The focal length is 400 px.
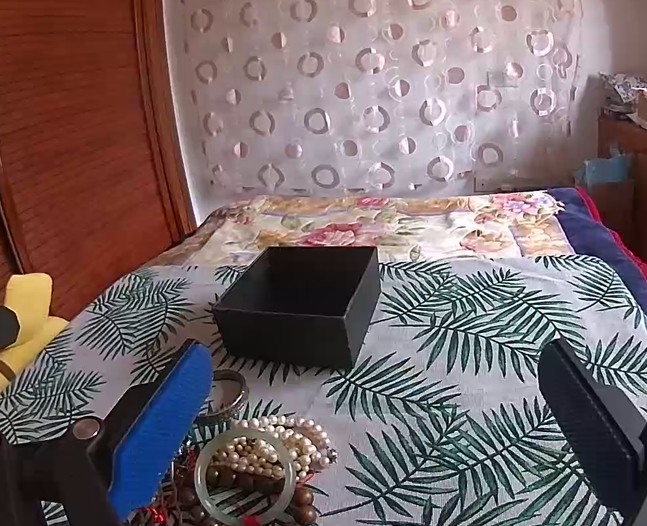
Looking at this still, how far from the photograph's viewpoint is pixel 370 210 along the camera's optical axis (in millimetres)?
1495

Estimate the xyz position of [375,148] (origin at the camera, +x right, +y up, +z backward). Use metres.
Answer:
(0.283, 0.635, -2.153)

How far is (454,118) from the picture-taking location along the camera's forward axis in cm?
198.2

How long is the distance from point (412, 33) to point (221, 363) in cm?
201.9

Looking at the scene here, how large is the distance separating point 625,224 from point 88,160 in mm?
2195

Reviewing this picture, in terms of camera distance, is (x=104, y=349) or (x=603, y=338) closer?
(x=603, y=338)

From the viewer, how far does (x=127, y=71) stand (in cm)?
117.1

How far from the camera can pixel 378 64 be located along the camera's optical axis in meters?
1.941

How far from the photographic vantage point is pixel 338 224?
1.426 metres

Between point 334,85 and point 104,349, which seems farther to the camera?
point 334,85

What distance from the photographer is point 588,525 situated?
16.1cm

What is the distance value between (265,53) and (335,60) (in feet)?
1.341

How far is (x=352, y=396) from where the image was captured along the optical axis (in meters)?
0.311

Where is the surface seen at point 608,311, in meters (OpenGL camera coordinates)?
(0.278, -0.054, -0.323)

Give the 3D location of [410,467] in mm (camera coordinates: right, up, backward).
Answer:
(54, -138, -241)

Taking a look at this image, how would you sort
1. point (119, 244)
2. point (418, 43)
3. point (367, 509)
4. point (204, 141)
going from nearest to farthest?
point (367, 509) < point (119, 244) < point (418, 43) < point (204, 141)

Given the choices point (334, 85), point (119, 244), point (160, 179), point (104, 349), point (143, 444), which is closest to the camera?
point (143, 444)

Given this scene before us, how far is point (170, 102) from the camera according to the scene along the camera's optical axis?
2.206 meters

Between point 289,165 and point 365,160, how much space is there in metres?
0.451

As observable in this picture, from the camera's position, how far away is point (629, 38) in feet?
4.877

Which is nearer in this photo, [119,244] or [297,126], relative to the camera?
[119,244]

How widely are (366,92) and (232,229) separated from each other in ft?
3.740

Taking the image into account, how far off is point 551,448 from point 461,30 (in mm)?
2105
